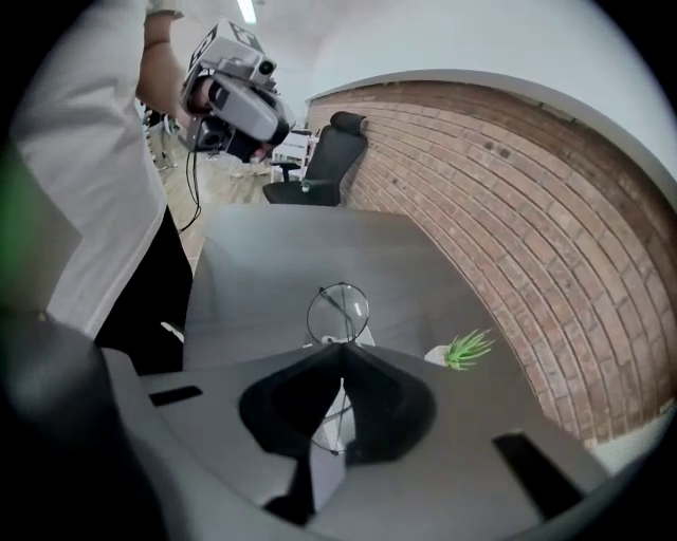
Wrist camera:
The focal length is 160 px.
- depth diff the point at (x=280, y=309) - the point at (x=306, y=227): -0.184 metres.
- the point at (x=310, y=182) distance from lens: 0.935 metres.
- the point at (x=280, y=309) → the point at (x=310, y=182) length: 0.905 metres.
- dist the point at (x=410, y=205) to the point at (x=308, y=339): 0.782 metres.
